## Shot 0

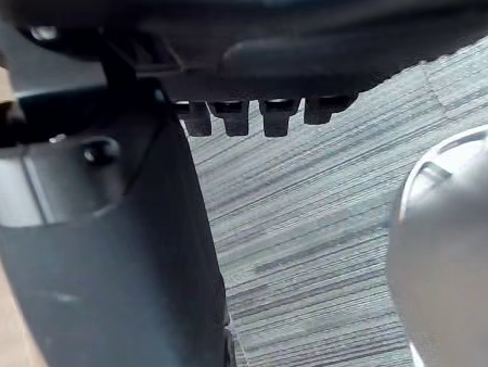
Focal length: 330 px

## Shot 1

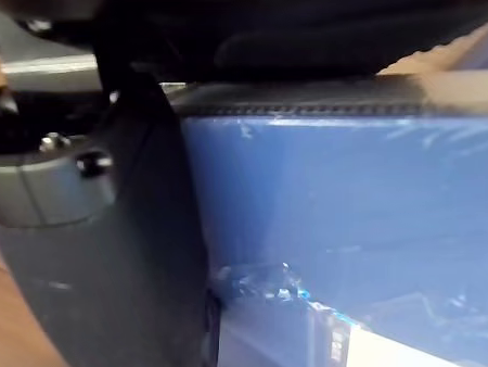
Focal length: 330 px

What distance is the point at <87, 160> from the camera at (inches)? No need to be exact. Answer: 2 inches
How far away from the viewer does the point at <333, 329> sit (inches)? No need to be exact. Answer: 3 inches
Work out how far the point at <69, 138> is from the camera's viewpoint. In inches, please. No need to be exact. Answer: 2 inches
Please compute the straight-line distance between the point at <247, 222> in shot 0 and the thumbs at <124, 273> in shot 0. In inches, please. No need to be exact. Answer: 23 inches
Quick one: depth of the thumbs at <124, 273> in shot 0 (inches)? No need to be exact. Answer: 2 inches
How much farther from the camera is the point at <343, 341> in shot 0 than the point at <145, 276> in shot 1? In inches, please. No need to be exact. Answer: 20 inches
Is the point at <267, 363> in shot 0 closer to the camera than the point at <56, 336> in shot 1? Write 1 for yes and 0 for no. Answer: 0
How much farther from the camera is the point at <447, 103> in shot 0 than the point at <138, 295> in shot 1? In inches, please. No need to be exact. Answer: 18 inches
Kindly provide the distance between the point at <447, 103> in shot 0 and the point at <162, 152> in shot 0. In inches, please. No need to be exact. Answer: 23 inches
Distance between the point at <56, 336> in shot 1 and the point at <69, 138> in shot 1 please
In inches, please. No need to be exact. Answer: 2 inches
